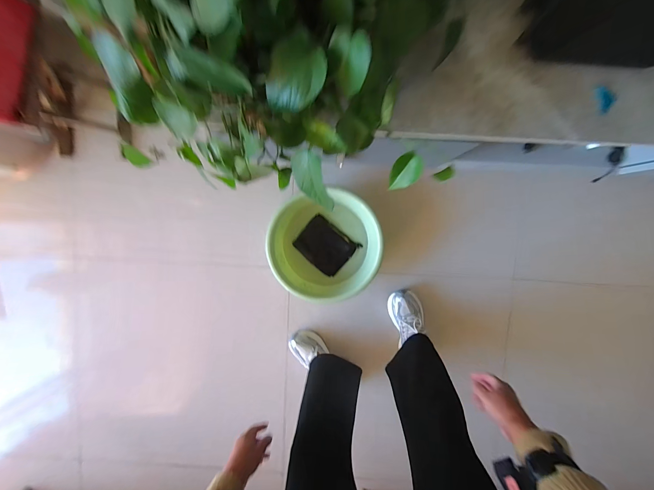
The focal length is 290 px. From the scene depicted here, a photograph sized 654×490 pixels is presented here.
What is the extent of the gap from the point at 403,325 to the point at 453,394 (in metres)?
0.280

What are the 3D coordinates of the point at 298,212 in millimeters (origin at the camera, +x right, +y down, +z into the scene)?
(-96, -108, 975)

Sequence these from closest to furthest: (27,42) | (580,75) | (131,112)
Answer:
(131,112) → (580,75) → (27,42)

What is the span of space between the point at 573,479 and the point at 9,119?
49.43 inches

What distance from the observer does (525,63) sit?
518 mm

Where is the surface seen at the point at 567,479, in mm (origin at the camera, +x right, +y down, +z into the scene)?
(302, 294, 362)

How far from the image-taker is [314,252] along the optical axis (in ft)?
3.322

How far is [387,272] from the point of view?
1.045 metres

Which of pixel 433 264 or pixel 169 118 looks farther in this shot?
pixel 433 264

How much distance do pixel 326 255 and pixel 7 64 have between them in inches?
35.22

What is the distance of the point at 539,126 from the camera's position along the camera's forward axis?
53.3cm

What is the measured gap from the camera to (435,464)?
0.564 m

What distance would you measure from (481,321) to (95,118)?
162.8 cm

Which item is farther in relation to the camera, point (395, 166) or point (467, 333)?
point (467, 333)

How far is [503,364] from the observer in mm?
1023

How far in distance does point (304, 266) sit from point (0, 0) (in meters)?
0.940

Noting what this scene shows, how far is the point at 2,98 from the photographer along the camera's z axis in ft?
2.081

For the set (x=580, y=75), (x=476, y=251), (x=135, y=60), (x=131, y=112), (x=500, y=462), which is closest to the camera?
(x=135, y=60)

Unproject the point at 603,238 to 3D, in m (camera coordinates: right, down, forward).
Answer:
(1.621, -0.037, 1.690)

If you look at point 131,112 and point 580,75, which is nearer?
point 131,112

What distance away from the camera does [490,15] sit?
0.516 m

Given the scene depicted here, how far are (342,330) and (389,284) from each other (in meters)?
0.246

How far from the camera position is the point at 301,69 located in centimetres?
31.1
